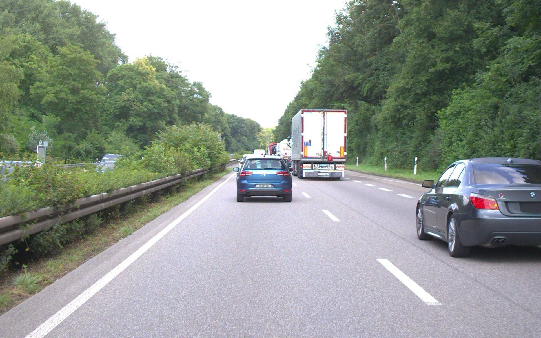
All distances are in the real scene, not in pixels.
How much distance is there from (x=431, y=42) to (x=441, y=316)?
5540 centimetres

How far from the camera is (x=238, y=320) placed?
870 cm

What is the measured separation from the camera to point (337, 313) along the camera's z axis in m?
9.11

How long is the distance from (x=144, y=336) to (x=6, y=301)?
199cm

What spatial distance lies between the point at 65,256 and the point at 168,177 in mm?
14335

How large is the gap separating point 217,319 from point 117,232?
357 inches

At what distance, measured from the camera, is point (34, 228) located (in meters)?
11.8

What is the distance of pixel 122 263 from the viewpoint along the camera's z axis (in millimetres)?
13020

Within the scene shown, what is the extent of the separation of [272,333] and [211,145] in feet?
138

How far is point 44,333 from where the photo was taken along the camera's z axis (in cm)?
806

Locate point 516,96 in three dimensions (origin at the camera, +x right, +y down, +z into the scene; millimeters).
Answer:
(11952, -3314, 46567)

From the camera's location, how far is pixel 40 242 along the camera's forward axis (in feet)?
42.0

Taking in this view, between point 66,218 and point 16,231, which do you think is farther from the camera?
point 66,218

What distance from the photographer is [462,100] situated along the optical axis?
2054 inches

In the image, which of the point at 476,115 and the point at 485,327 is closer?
the point at 485,327

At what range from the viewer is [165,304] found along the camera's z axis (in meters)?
9.57

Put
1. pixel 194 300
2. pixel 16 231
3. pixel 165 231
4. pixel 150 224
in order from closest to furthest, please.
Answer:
pixel 194 300 < pixel 16 231 < pixel 165 231 < pixel 150 224

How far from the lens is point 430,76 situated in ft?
204

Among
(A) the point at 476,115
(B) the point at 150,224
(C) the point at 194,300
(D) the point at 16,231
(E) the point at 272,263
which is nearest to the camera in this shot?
(C) the point at 194,300

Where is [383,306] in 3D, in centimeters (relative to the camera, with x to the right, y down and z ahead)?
(114, 139, 959)

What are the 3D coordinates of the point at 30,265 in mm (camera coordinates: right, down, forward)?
(-3293, 1368, 13312)

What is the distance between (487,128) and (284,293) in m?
37.7

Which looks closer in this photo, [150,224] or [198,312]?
[198,312]
